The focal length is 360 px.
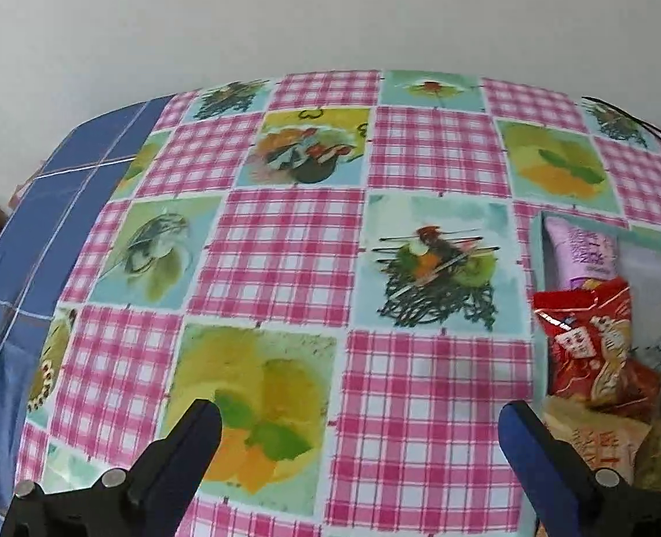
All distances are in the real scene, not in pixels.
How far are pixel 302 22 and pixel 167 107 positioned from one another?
0.21 metres

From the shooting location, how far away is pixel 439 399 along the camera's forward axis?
190 mm

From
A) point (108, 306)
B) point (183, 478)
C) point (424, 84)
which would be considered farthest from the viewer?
point (424, 84)

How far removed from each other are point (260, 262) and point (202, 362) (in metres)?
0.09

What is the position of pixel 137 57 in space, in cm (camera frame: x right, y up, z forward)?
(-30.1, 33.1, 41.9)

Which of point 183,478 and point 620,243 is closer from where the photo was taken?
point 183,478

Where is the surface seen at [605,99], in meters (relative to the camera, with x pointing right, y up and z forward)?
(0.356, 0.241, 0.331)

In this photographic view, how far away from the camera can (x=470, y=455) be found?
0.556 ft

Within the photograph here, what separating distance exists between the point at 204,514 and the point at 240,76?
0.49 metres

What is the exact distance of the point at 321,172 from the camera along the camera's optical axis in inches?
11.90

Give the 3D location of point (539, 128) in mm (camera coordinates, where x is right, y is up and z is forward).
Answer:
(213, 152, 305)

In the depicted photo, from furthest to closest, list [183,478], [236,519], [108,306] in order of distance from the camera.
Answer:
[108,306] → [236,519] → [183,478]

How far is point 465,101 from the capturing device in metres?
0.34

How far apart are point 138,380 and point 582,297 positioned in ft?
0.95

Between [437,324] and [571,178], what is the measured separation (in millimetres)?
201

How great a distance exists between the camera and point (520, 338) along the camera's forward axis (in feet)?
0.66

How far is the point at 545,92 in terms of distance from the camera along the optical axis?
0.34m

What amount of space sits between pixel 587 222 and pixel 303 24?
1.233 feet

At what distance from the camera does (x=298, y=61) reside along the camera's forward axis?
0.40 m

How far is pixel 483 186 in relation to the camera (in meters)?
0.27

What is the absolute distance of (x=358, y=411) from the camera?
0.19 metres

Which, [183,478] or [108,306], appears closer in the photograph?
[183,478]

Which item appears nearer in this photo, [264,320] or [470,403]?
[470,403]
